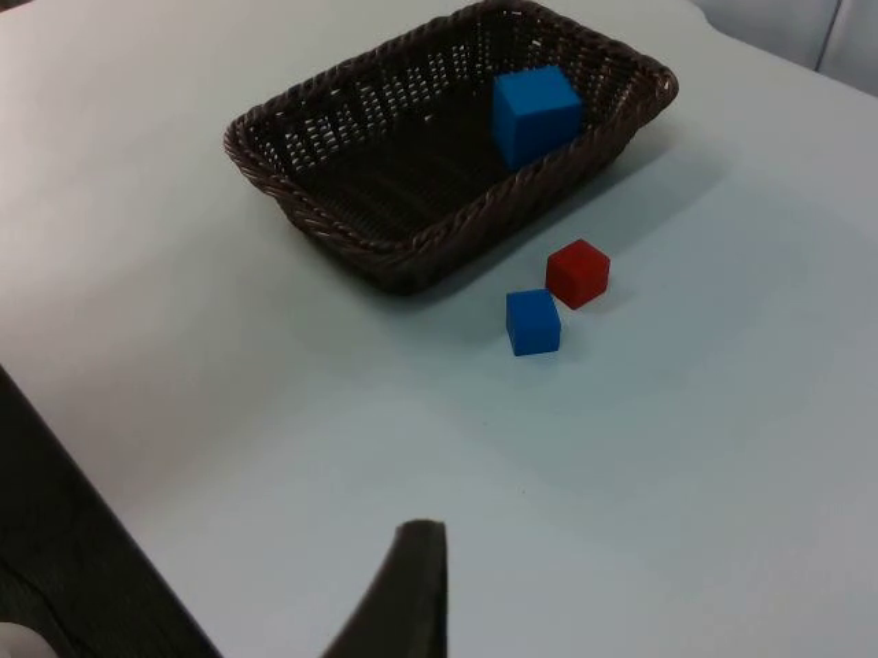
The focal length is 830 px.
Q: Give your best guess for how wide the small blue block near x=532, y=321 is. In inches, please.
A: 1.3 inches
Q: Determine the distance from the basket near x=397, y=258 to the red block near x=579, y=272. In inches, please.
A: 4.8 inches
Q: What's the distance from my viewpoint to the small blue block near x=532, y=321? In inches, please.
A: 20.1 inches
